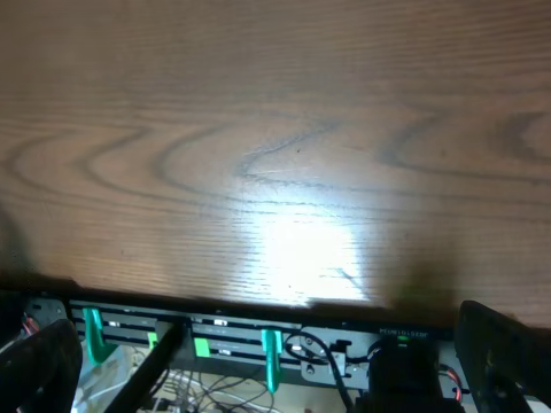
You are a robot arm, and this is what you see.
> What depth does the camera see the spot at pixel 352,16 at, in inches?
Around 12.3 in.
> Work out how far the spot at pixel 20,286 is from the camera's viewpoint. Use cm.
Around 49.9 cm.
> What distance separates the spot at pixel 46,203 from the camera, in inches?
Around 17.5 in.
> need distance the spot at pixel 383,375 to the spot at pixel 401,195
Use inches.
Around 6.3 in.
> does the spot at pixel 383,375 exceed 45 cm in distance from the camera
Nope.
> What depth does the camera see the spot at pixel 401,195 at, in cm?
Around 34.8 cm.
